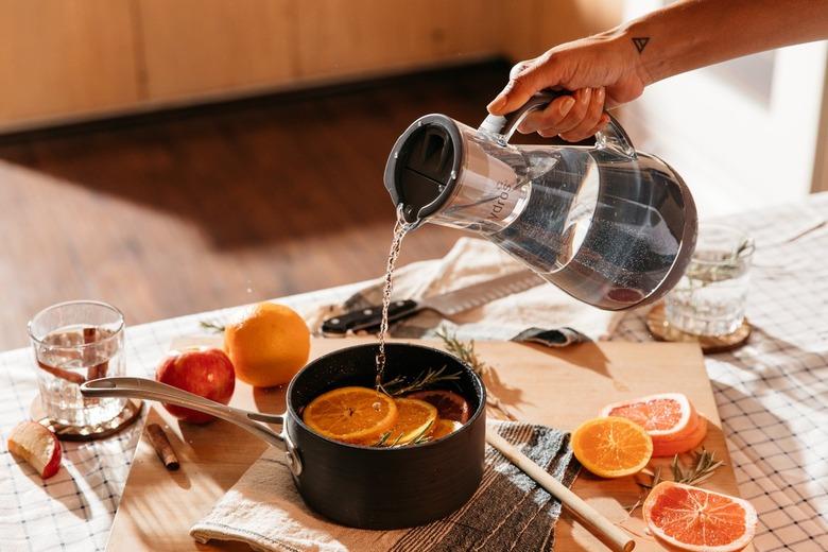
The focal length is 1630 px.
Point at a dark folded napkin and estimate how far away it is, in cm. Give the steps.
Position in the image: (461, 530)
Edges: (190, 530), (572, 479)
Span in pixels = √((572 − 190)² + (530 − 479)²) = 385 px
True span ≈ 30.9 cm
Depth = focal length × true span ÷ span in pixels = 1630 × 30.9 ÷ 385 = 130.8 cm
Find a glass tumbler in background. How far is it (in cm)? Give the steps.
Position in the image: (78, 359)
Edges: (76, 426), (78, 300)
Span in pixels = √((78 − 76)² + (426 − 300)²) = 126 px
True span ≈ 11.2 cm
Depth = focal length × true span ÷ span in pixels = 1630 × 11.2 ÷ 126 = 144.9 cm
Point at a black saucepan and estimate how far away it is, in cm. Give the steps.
Position in the image: (345, 464)
Edges: (84, 384), (482, 467)
Span in pixels = √((482 − 84)² + (467 − 384)²) = 407 px
True span ≈ 32.1 cm
Depth = focal length × true span ÷ span in pixels = 1630 × 32.1 ÷ 407 = 128.6 cm
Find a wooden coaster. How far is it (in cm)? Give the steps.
Position in the image: (88, 430)
Edges: (33, 419), (140, 416)
Span in pixels = √((140 − 33)² + (419 − 416)²) = 107 px
True span ≈ 9.6 cm
Depth = focal length × true span ÷ span in pixels = 1630 × 9.6 ÷ 107 = 146.2 cm
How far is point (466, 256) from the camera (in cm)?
177.1
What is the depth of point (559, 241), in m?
1.330
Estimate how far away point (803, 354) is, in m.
1.590
